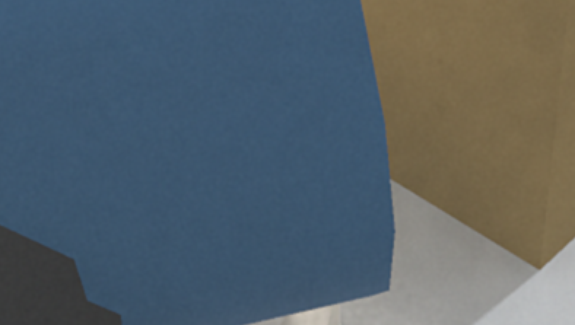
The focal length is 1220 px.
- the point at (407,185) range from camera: 74.5 cm
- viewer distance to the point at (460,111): 66.7 cm
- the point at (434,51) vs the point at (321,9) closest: the point at (321,9)
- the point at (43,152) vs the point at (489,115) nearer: the point at (43,152)
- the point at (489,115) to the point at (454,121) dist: 3.0 cm
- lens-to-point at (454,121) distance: 67.5 cm
